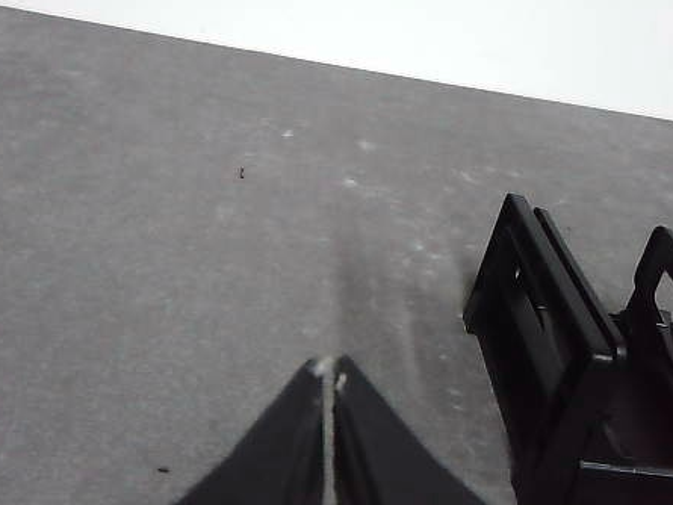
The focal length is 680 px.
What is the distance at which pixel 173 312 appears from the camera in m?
0.340

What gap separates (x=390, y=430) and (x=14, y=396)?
23.1 cm

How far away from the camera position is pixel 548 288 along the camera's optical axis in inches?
11.04

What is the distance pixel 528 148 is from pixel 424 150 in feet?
0.355

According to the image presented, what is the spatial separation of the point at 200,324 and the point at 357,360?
0.257ft

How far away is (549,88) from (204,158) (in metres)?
0.414

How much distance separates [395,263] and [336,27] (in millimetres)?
369

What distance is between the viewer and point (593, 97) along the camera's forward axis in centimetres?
73.1

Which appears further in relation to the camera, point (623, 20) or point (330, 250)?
point (623, 20)

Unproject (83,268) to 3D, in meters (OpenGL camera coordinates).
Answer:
(-0.131, -0.008, -0.357)

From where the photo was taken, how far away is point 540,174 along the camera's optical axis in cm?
57.3

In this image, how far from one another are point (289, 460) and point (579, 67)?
2.332 feet

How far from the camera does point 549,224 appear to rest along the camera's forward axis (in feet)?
1.037

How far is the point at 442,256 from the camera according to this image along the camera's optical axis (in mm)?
431

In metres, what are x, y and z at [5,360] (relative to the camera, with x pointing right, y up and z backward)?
(-0.140, -0.046, -0.294)

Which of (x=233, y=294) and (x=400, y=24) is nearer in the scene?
(x=233, y=294)

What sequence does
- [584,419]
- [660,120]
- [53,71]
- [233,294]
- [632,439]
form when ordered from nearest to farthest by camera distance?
[584,419] < [632,439] < [233,294] < [53,71] < [660,120]

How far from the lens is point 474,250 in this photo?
44.6 centimetres

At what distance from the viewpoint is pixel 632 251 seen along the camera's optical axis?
0.485 m

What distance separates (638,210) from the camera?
545 mm

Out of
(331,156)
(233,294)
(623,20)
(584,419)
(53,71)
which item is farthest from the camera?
(623,20)

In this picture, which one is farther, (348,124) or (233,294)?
(348,124)

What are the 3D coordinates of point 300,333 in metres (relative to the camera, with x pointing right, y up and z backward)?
(-0.018, -0.040, -0.343)
